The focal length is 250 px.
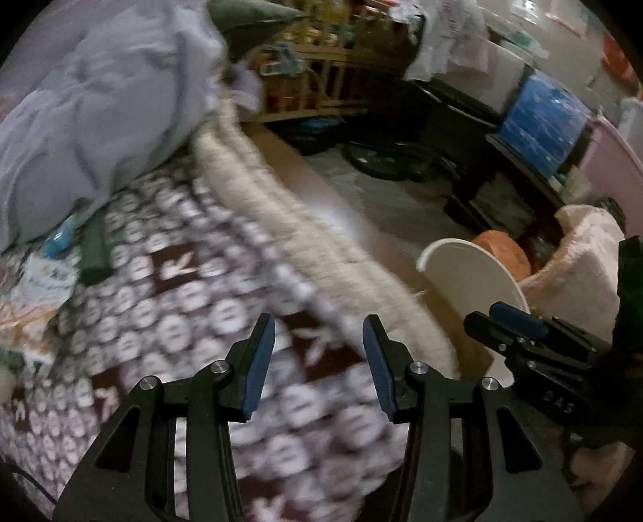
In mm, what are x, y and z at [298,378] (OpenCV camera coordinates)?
(-12, 76, 149)

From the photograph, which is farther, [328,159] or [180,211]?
[328,159]

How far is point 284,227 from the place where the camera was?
19.5 centimetres

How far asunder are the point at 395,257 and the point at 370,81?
114.4cm

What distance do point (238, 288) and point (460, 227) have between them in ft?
3.598

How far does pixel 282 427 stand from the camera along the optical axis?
0.431 ft

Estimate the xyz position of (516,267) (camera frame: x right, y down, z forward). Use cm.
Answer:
(68.4, 1.6, 64.8)

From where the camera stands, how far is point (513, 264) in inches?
25.59

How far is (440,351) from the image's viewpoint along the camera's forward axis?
0.160 meters

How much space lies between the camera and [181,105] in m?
0.203

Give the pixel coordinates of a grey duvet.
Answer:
(88, 105)

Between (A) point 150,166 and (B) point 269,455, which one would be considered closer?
(B) point 269,455

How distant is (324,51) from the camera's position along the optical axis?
0.719 m

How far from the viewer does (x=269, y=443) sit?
125mm

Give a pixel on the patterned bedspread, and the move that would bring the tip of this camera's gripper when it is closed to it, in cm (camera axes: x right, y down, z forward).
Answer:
(180, 313), offset (-11.0, 0.6, 4.4)

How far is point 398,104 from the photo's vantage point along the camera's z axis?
3.275 feet

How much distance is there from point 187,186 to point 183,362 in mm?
191

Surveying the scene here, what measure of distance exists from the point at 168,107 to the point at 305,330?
271 mm

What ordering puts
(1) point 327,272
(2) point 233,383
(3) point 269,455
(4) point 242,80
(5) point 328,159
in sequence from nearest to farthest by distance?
(2) point 233,383 < (3) point 269,455 < (1) point 327,272 < (4) point 242,80 < (5) point 328,159
